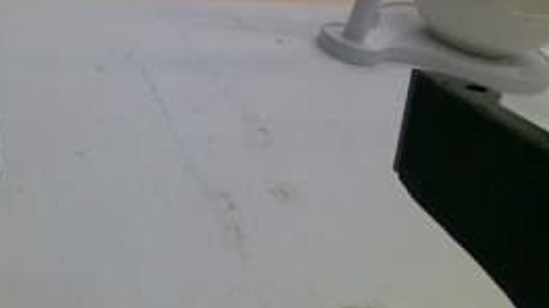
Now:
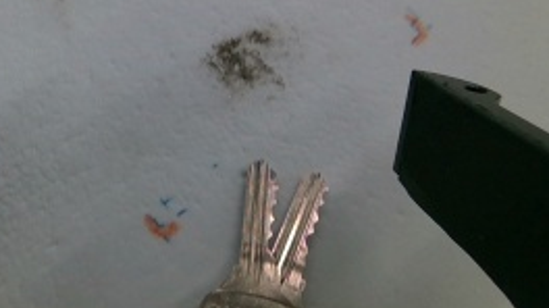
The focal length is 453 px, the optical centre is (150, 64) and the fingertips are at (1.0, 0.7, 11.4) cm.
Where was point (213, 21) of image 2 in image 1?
[343, 291]
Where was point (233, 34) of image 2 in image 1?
[359, 306]
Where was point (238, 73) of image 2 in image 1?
out of view
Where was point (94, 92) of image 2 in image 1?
out of view
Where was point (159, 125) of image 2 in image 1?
out of view
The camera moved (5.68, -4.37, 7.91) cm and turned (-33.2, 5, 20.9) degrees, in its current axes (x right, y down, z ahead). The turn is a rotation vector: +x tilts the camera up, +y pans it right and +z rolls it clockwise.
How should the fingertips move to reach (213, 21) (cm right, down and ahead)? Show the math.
In image 1: (343, 291)
Lens distortion: small
Without the rotation = (343, 291) rotated by (33.2, -5, -20.9) degrees = (303, -53)
Disparity in x = 303 − 213 = 90 px
Pixels from centre = 303 − 150 = 153 px
Depth = (focal length × move right − pixels from centre × move ahead) ÷ disparity = (453 × 5.68 − 153 × 7.91) ÷ 90 = (2573.04 − 1210.23) ÷ 90 = 1362.81 ÷ 90 = 15.1 cm
Right of the camera = (x − centre x) × depth ÷ focal length = (213 − 150) × 15.1 ÷ 453 = 2.1 cm
Down from the camera = (y − centre y) × depth ÷ focal length = (21 − 64) × 15.1 ÷ 453 = -1.4 cm
From the fingertips = (right, down, depth) − fingertips = (2.1, -1.4, 15.1) − (1.0, 0.7, 11.4) = (1.1, -2.1, 3.7) cm
Is that point where the fingertips would close? no
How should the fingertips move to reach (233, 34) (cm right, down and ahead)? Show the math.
In image 1: (359, 306)
Lens distortion: small
Without the rotation = (359, 306) rotated by (33.2, -5, -20.9) degrees = (318, -46)
Disparity in x = 318 − 233 = 85 px
Pixels from centre = 318 − 150 = 168 px
Depth = (focal length × move right − pixels from centre × move ahead) ÷ disparity = (453 × 5.68 − 168 × 7.91) ÷ 85 = (2573.04 − 1328.88) ÷ 85 = 1244.16 ÷ 85 = 14.6 cm
Right of the camera = (x − centre x) × depth ÷ focal length = (233 − 150) × 14.6 ÷ 453 = 2.7 cm
Down from the camera = (y − centre y) × depth ÷ focal length = (34 − 64) × 14.6 ÷ 453 = -1.0 cm
From the fingertips = (right, down, depth) − fingertips = (2.7, -1.0, 14.6) − (1.0, 0.7, 11.4) = (1.7, -1.7, 3.2) cm
Is that point where the fingertips would close? no
